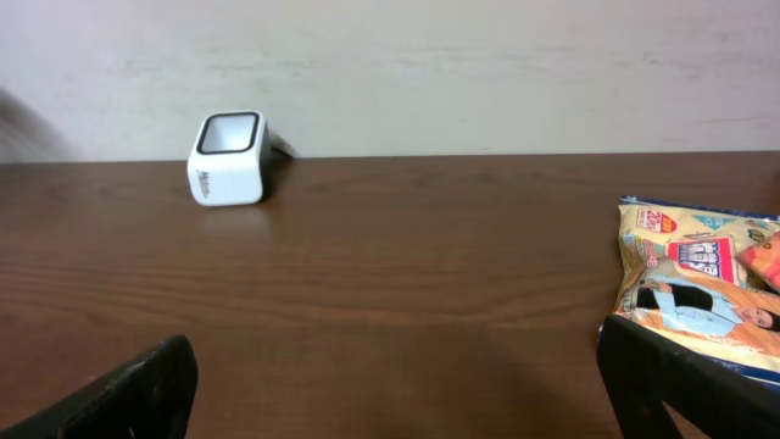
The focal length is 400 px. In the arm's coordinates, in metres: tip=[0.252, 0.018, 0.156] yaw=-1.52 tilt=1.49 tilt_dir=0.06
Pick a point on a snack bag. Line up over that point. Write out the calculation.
Snack bag: at (697, 237)
Spot straight below the gripper: below the picture
Error right in the picture ≈ 0.273 m
Error up in the picture ≈ 0.234 m
Picture right, in the arm's axes = (cos(yaw), sin(yaw)) = (cos(-1.52), sin(-1.52)) = (0.051, -0.999)
Picture up, in the arm's axes = (-sin(yaw), cos(yaw)) = (0.999, 0.051)
Move = error right × picture right + error up × picture up = 0.273 × (0.051, -0.999) + 0.234 × (0.999, 0.051) = (0.248, -0.261) m
Target = tip + move = (0.252, 0.018) + (0.248, -0.261) = (0.500, -0.243) m
Distance to move = √(0.248² + (-0.261)²) = 0.360 m
Lined up before the move (within 0.02 m)? 0.360 ≥ 0.02, so no
